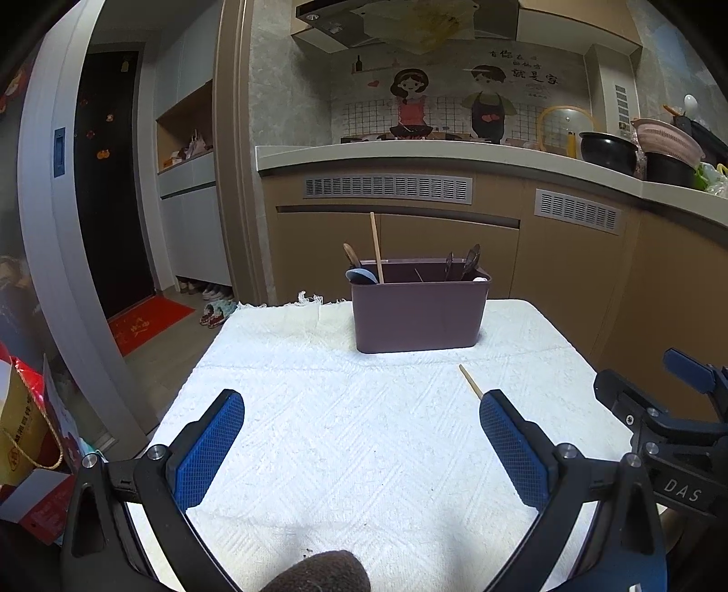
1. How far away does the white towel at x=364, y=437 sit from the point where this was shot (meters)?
0.265 meters
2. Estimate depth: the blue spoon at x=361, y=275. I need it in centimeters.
32.6 centimeters
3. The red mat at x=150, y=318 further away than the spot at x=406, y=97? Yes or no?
yes
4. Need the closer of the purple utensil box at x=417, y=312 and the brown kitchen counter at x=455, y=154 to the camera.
the purple utensil box
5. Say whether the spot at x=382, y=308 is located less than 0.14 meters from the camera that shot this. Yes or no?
no
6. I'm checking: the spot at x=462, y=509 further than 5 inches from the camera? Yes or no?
yes
